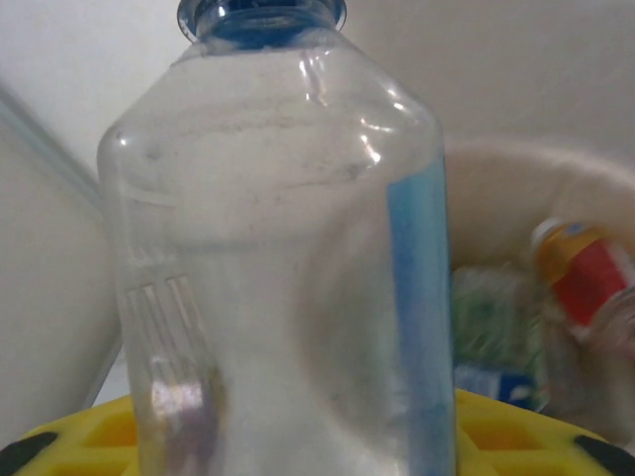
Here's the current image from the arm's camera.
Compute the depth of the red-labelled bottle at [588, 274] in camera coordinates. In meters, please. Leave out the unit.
0.252
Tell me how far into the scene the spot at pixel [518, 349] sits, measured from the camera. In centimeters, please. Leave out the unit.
28.9
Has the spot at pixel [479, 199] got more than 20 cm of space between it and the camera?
Yes.
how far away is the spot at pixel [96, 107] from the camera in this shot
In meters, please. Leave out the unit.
0.637
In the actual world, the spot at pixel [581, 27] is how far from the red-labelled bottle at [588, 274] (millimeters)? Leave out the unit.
318
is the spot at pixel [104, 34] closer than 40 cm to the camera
No.
